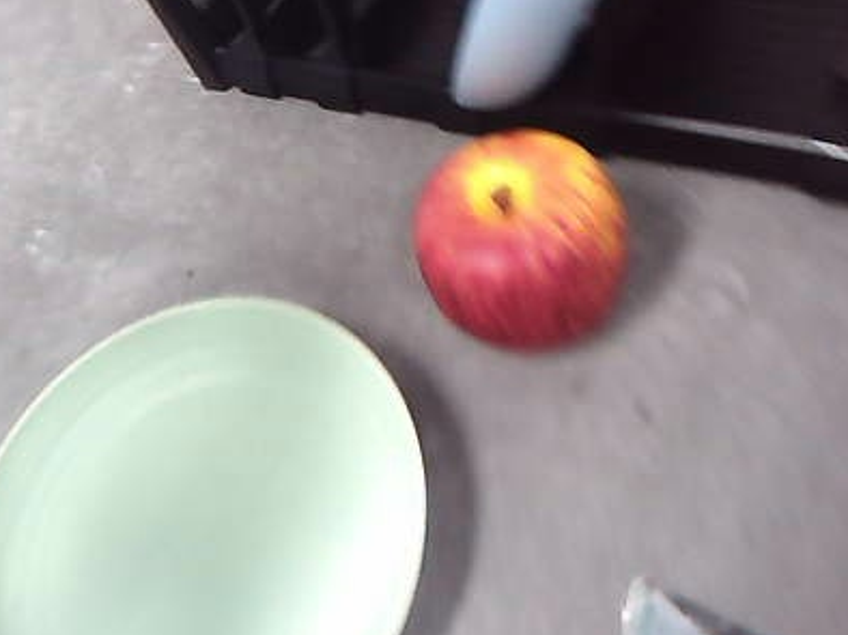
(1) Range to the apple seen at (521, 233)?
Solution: about 12.4 in
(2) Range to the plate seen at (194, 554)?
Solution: about 15.2 in
